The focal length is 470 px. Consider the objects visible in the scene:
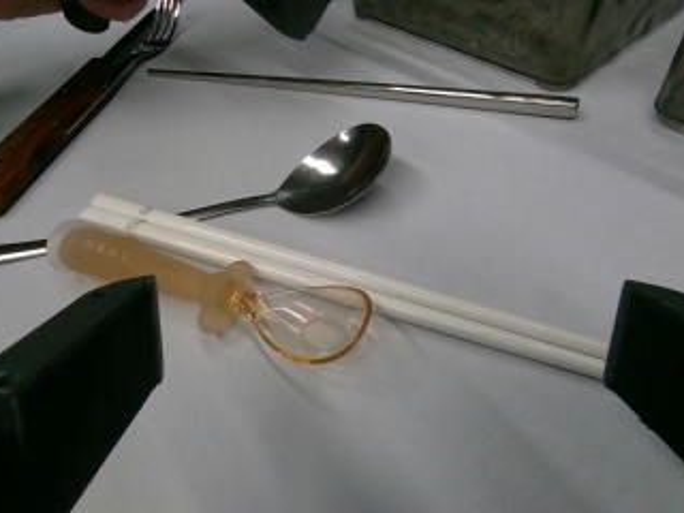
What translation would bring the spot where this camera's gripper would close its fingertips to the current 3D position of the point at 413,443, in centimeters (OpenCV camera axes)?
(1.2, 4.3, 1.1)

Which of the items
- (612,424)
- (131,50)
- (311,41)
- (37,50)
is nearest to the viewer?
(612,424)

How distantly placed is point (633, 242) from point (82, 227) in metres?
0.19

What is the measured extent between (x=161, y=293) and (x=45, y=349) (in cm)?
11.0

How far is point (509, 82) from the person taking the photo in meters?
0.22

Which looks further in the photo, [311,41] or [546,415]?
[311,41]

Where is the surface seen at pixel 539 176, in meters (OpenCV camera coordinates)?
(0.075, -0.030, 0.176)

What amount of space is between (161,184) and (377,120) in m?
0.10

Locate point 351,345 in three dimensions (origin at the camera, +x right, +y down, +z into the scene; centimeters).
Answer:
(0.3, 2.6, 13.4)

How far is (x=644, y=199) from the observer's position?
161 millimetres

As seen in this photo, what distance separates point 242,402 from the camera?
5.42 inches

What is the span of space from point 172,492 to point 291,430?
0.04 m

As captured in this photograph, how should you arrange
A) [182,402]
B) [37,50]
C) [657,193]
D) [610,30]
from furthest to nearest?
[37,50] → [610,30] → [657,193] → [182,402]

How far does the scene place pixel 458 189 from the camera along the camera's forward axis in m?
0.18

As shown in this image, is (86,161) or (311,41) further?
(311,41)

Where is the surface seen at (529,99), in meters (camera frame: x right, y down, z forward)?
(0.080, -0.067, 0.200)

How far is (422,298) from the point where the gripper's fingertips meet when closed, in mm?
39

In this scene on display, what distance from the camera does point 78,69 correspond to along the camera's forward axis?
0.30 metres

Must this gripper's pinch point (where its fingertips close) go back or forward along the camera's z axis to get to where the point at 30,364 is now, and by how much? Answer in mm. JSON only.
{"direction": "back", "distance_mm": 55}

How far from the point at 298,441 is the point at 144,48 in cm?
27.9

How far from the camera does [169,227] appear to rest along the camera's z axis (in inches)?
7.04

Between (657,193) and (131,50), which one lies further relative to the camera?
(131,50)

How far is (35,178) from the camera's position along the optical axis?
22.8 centimetres

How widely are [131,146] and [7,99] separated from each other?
5.19 inches

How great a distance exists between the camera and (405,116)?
21.3 cm

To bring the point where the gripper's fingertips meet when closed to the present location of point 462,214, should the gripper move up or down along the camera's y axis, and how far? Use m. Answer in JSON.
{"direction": "up", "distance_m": 0.022}

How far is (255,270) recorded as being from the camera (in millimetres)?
161
